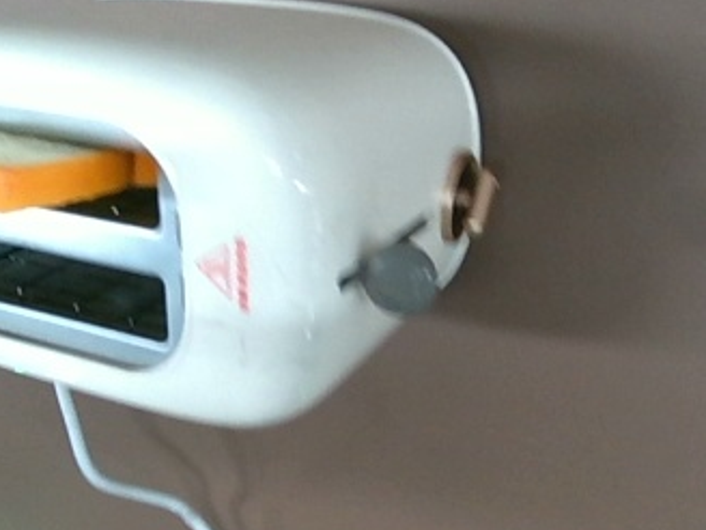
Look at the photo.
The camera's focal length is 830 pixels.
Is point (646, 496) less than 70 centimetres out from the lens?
yes
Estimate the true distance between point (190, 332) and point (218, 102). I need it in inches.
3.0 inches
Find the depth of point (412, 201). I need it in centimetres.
30.3 centimetres
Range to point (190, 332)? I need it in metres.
0.274 metres
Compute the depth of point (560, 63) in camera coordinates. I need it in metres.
0.355 metres
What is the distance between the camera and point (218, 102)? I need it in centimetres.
24.5 centimetres
